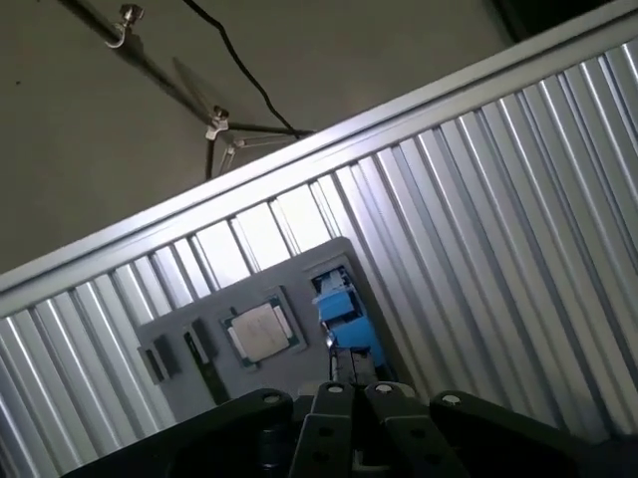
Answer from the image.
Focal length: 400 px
Would you say the square chip at (257, 332) is behind the disk at (344, 304), depth-wise, from the camera's view?

yes

Which object, the spot at (341, 83) or the spot at (414, 429), has more distance to the camera?

I think the spot at (341, 83).

What's the distance between the square chip at (257, 332) and the spot at (101, 336)?

They're about 0.146 m apart.

Find the difference in distance from the camera, the spot at (102, 76) versus the spot at (101, 336).

Looks like 0.754 m.

